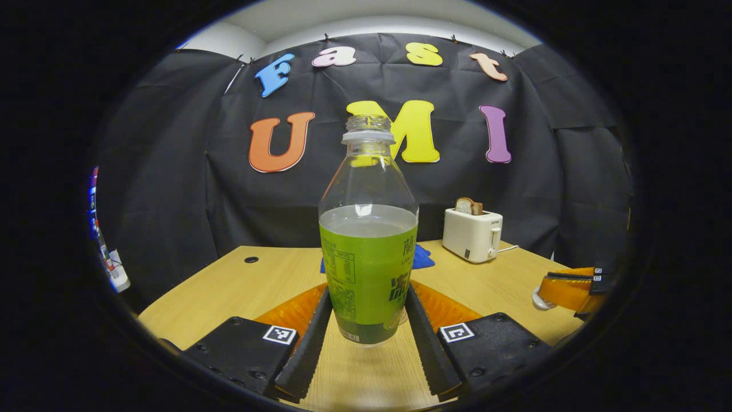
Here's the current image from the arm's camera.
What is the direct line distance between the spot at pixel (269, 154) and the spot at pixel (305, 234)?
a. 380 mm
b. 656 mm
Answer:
a
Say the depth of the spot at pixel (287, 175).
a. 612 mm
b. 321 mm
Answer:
a
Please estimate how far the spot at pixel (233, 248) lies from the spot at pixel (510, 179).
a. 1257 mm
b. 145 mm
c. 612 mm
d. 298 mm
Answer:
a
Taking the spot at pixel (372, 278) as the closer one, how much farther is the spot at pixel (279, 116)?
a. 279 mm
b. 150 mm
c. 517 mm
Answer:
c
